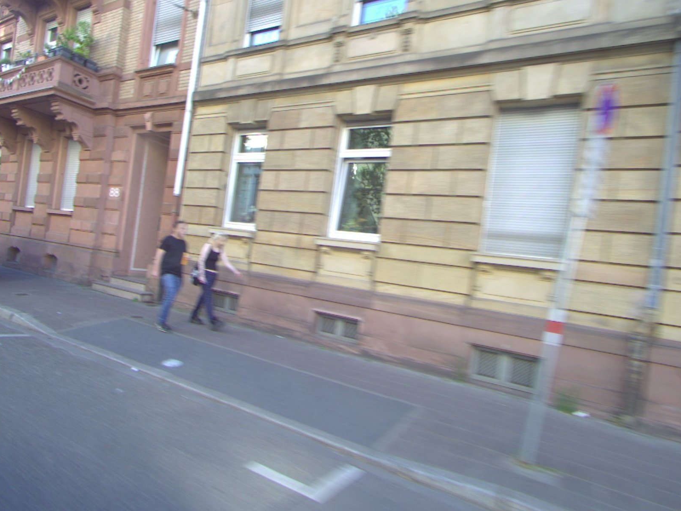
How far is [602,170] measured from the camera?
12.2 ft

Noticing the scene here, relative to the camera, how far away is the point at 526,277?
5.78 metres

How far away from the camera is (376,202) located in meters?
13.1

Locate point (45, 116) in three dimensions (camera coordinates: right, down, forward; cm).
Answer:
(-853, -387, 1206)

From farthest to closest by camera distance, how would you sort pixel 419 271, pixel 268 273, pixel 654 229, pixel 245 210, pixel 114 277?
1. pixel 114 277
2. pixel 245 210
3. pixel 268 273
4. pixel 419 271
5. pixel 654 229

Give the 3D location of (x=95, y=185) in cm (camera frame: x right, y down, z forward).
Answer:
(-643, -175, 1093)

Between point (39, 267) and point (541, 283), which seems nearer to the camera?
point (541, 283)

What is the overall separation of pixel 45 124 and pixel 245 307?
358 inches

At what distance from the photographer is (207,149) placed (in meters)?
9.12

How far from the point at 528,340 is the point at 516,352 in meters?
0.22

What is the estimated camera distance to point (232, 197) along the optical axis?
908 cm

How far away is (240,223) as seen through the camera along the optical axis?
890 centimetres

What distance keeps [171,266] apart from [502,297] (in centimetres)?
520

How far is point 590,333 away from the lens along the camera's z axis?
208 inches

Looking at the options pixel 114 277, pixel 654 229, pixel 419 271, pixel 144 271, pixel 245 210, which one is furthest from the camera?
pixel 144 271

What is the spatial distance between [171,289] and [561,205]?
19.8ft

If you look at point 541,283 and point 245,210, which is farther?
point 245,210

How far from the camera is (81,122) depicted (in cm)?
1090

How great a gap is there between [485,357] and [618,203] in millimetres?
2544

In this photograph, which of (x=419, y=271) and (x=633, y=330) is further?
(x=419, y=271)

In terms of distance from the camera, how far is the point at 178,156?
9576 millimetres

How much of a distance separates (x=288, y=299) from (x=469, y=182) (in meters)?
3.61

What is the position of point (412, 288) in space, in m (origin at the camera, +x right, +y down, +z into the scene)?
(1.12, 0.50, 6.55)
